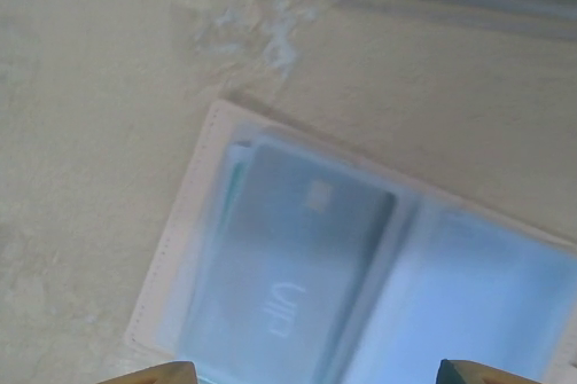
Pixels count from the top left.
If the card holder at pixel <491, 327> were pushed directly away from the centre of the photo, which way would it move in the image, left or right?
right

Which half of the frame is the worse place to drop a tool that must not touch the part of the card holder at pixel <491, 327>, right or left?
right

